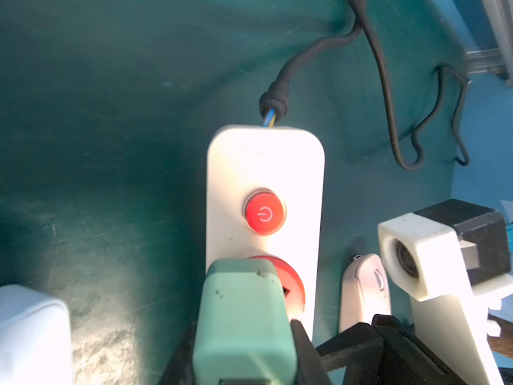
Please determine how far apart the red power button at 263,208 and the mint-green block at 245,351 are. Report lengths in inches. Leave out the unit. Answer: 1.8
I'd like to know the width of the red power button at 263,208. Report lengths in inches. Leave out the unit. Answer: 0.6
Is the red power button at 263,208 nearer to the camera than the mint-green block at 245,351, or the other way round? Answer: mint-green block
